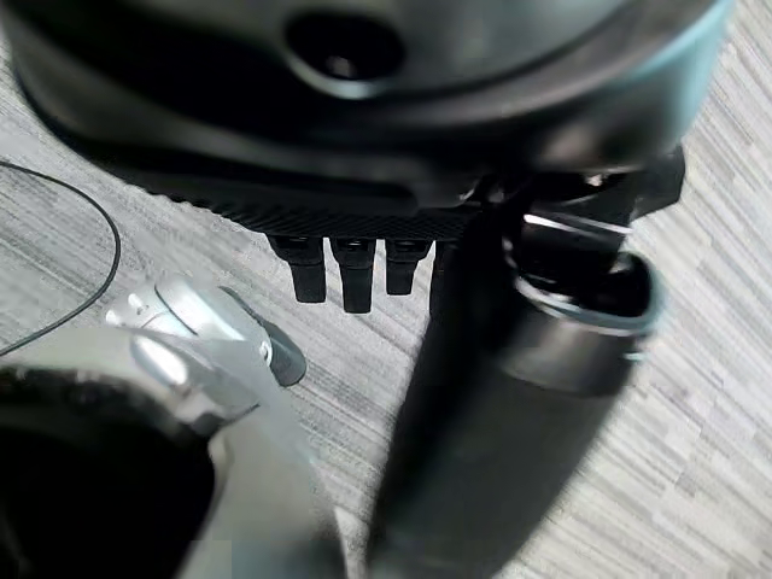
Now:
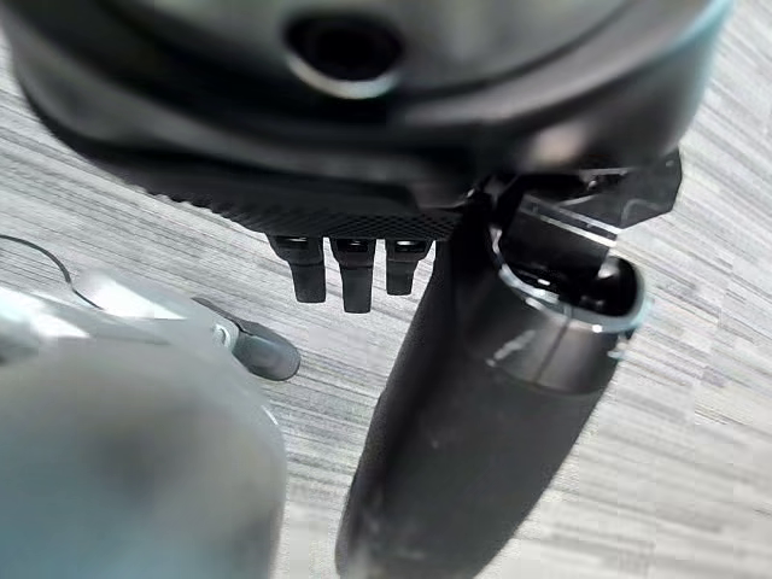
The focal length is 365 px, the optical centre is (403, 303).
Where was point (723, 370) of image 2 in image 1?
[697, 480]
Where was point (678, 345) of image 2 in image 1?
[660, 445]
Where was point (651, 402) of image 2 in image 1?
[625, 495]
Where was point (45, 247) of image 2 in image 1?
[96, 206]
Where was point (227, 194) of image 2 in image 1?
on the gripper
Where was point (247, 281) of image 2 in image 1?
[277, 285]
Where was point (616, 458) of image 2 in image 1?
[580, 544]
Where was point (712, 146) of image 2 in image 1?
[726, 267]
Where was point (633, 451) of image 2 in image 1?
[598, 540]
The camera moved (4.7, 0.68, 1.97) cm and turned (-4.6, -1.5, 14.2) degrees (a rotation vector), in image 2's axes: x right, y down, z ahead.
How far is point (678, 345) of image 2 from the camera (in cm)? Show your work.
Same point in image 1: (660, 445)
Lens distortion: small
With the camera's turn undone = (660, 445) rotated by (4.6, 1.5, -14.2) degrees = (693, 347)
Parallax in x = 693 - 678 = 15 px
Pixels from centre = 693 - 403 = 290 px
Depth = (focal length × move right - pixels from centre × move ahead) / parallax = (365 × 4.7 - 290 × 1.97) / 15 = (1715.5 - 571.3) / 15 = 1144.2 / 15 = 76.3 cm
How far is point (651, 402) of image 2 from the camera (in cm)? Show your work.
Same point in image 1: (625, 495)
Lens distortion: small
With the camera's turn undone = (625, 495) rotated by (4.6, 1.5, -14.2) degrees = (667, 403)
Parallax in x = 667 - 651 = 16 px
Pixels from centre = 667 - 403 = 264 px
Depth = (focal length × move right - pixels from centre × move ahead) / parallax = (365 × 4.7 - 264 × 1.97) / 16 = (1715.5 - 520.08) / 16 = 1195.42 / 16 = 74.7 cm
